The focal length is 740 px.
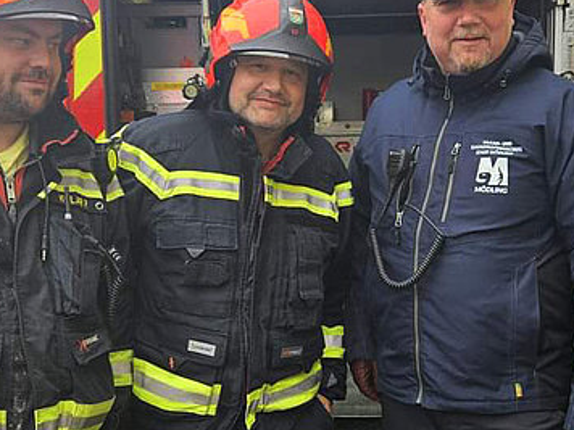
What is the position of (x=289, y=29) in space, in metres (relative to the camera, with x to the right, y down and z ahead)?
(0.01, -0.50, 2.00)

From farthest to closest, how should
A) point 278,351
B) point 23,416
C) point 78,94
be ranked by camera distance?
point 78,94 → point 278,351 → point 23,416

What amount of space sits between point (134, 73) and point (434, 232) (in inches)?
54.7

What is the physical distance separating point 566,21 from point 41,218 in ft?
6.22

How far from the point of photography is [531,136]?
72.3 inches

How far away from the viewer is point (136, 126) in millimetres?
2130

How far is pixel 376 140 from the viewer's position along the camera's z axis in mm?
2097

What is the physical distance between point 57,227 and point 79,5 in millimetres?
510

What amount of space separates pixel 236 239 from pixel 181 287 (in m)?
0.19

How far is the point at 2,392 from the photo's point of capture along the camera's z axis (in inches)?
63.3

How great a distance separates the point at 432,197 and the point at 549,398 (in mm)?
578

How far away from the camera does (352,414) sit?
8.65 ft

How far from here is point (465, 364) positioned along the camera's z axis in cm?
183

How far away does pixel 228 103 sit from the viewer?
82.8 inches

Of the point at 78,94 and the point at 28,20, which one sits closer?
the point at 28,20

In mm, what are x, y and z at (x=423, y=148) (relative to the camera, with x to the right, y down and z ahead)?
(363, -176, 1961)

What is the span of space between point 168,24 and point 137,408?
1.51 meters

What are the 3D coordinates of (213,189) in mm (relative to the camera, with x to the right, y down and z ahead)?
(-194, -69, 1987)

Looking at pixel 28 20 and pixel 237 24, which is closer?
pixel 28 20

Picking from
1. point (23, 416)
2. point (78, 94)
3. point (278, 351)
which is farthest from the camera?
point (78, 94)

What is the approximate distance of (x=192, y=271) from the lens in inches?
76.3

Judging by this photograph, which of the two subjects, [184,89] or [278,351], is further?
[184,89]

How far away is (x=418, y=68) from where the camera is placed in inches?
80.9
